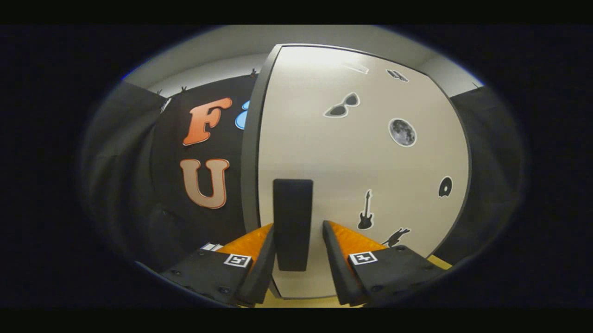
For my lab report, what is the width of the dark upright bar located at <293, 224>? 2.9 cm
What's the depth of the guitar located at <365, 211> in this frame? 14.2 cm
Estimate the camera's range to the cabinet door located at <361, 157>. 13.5 cm
